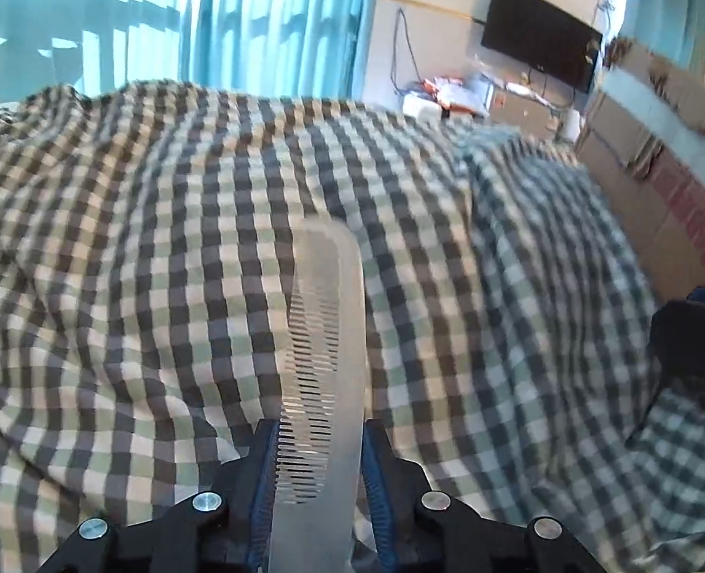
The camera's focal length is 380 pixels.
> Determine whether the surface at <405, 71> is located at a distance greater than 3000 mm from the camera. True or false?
false
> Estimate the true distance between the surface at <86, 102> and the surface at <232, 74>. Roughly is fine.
around 1844 mm
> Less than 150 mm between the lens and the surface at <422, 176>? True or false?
false
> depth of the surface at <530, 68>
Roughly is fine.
around 1663 mm
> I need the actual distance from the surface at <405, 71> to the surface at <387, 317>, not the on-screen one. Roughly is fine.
around 1938 mm
